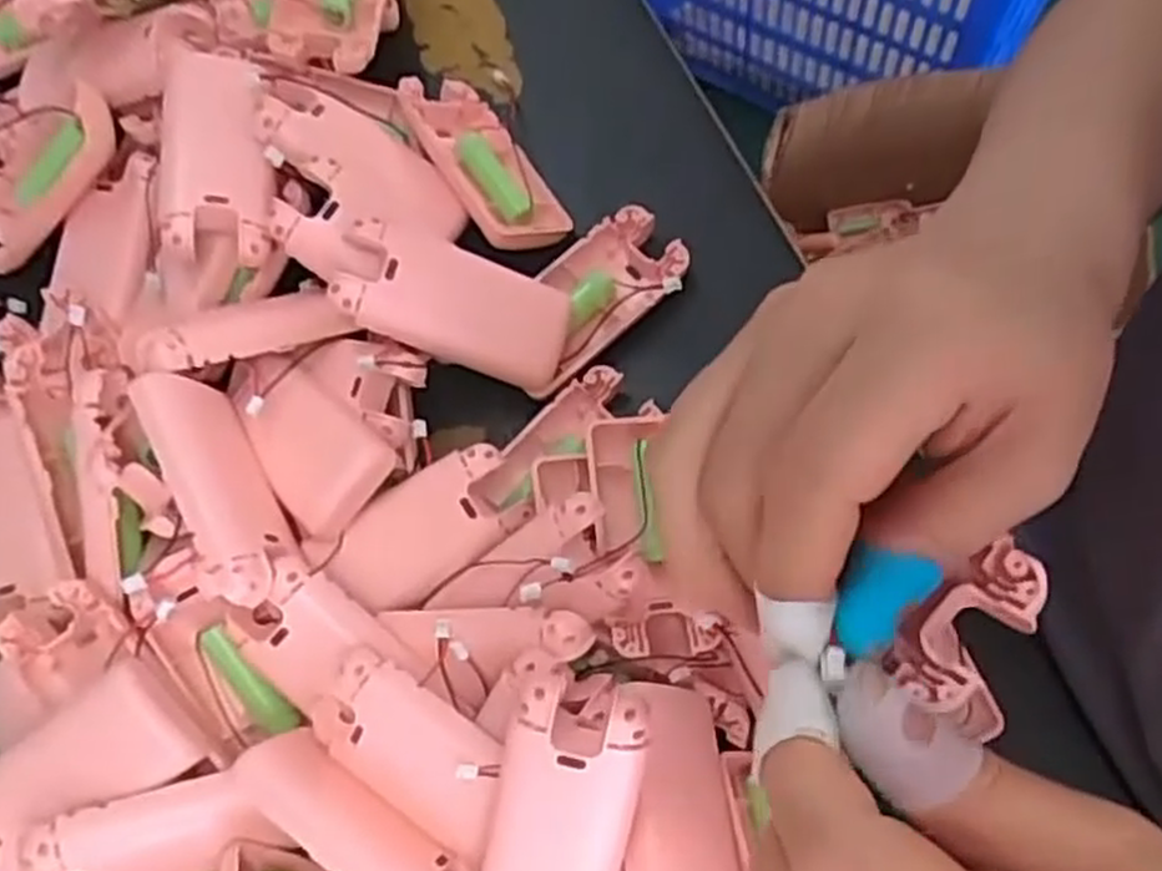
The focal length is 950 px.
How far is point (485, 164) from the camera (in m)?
0.429
